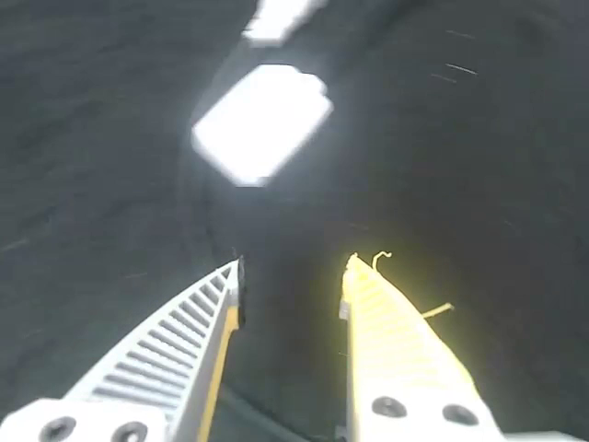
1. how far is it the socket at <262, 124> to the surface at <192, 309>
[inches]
They're about 3.7 in apart.
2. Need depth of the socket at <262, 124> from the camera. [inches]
Its depth is about 6.9 in.
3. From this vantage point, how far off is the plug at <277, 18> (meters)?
Maybe 0.207 m.
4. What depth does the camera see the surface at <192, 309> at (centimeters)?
Approximately 10.6 cm.
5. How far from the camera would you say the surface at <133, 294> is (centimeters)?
Depth: 16.9 cm.
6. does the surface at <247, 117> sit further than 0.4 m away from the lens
nope
